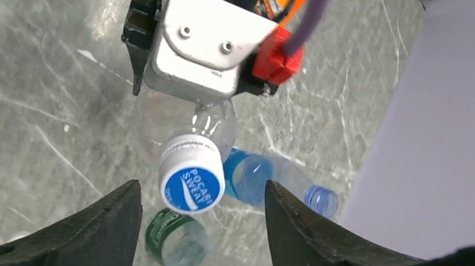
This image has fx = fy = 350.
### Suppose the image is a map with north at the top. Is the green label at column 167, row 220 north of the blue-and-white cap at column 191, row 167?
no

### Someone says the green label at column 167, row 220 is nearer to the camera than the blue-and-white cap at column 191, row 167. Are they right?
no

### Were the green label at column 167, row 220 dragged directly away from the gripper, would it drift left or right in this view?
left

